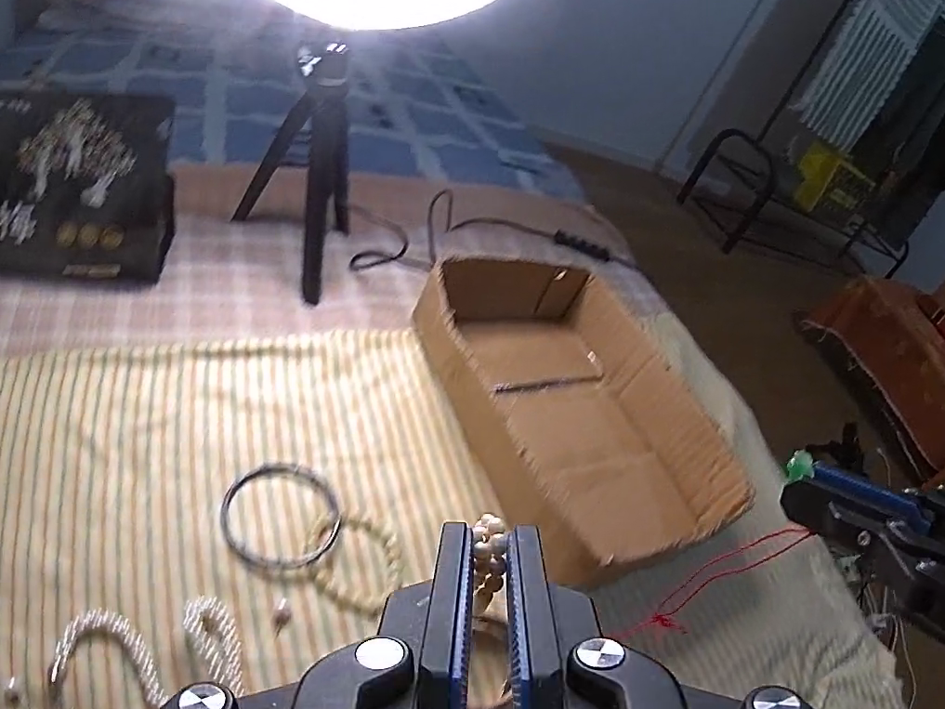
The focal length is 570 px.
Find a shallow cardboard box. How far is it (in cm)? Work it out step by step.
Pixel: (594, 444)
Edges: (479, 258), (660, 553)
Apparent size = √((660 - 479)² + (553 - 258)²) = 346 px
Real size ≈ 26.8 cm
Distance from the camera = focal length × real size / apparent size = 570 × 26.8 / 346 = 44.2 cm
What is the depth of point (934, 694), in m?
0.863
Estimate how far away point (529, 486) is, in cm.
32.8
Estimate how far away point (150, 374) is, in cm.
33.5
